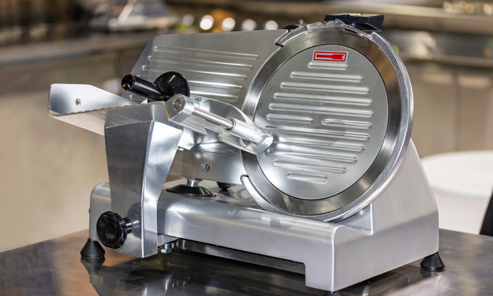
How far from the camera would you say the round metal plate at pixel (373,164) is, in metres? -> 1.19 meters.
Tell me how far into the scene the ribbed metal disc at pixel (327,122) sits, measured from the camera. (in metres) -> 1.23 meters.
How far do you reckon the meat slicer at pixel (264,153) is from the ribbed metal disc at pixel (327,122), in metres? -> 0.10 meters.
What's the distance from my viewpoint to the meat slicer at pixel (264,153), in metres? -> 1.28 meters.
